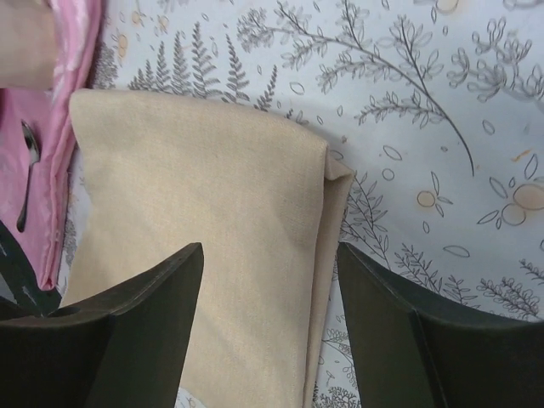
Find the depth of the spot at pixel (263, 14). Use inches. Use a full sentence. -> Looking through the camera, the spot at pixel (263, 14) is about 7.8 inches away.
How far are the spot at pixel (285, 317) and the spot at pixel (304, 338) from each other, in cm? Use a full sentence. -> The Euclidean distance from the spot at pixel (285, 317) to the spot at pixel (304, 338) measures 2.1 centimeters.
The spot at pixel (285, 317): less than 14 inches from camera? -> Yes.
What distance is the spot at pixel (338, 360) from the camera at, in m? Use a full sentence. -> In camera coordinates, the spot at pixel (338, 360) has a depth of 0.212 meters.
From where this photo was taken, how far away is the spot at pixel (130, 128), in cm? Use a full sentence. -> The camera sees the spot at pixel (130, 128) at a depth of 27.1 centimeters.
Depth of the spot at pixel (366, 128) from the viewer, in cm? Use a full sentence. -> In camera coordinates, the spot at pixel (366, 128) has a depth of 17.7 centimeters.
